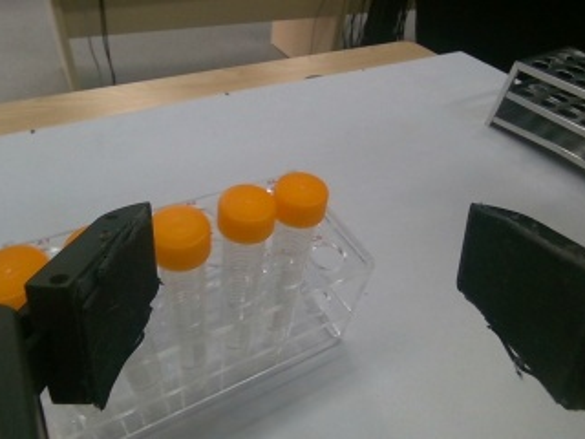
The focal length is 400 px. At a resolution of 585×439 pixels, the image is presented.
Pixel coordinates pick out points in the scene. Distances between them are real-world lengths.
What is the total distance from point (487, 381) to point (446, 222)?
13.5 centimetres

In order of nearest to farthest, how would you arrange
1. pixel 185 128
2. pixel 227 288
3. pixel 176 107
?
pixel 227 288, pixel 185 128, pixel 176 107

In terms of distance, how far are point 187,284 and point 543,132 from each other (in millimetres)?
428

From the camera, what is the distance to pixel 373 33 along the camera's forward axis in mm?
1526

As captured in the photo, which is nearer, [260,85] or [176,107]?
[176,107]

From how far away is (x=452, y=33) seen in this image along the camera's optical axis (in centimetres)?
134.6

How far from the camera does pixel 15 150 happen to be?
327mm

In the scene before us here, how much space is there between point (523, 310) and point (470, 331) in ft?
0.640

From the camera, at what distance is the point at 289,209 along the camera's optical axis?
0.480 feet

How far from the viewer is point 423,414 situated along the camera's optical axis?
8.57 inches

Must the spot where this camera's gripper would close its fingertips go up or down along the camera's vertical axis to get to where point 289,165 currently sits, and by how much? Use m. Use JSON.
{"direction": "up", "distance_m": 0.051}

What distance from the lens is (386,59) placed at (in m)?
0.622

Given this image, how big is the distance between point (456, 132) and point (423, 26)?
1221 mm

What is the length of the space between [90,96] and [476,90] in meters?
0.480

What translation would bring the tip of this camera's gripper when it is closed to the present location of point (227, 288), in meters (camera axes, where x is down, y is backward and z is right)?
(0.028, -0.062, -0.031)

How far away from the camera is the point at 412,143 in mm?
415

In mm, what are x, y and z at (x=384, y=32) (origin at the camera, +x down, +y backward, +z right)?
(-706, -1515, 344)

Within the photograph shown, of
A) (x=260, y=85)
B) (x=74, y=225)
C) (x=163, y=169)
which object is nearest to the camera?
(x=74, y=225)

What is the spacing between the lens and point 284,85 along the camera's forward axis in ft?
1.556

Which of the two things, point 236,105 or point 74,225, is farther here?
point 236,105

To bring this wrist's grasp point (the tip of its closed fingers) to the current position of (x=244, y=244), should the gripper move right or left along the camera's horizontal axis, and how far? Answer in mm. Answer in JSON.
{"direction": "left", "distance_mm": 20}

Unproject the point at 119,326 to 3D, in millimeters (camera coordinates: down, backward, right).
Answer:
(21, -75, -34)

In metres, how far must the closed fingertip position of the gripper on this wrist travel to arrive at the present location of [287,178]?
0.045

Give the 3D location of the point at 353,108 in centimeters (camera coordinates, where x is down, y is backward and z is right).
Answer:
(-12.5, -45.3, 6.8)

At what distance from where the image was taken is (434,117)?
461 mm

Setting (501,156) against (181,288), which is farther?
(501,156)

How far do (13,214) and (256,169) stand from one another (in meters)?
0.193
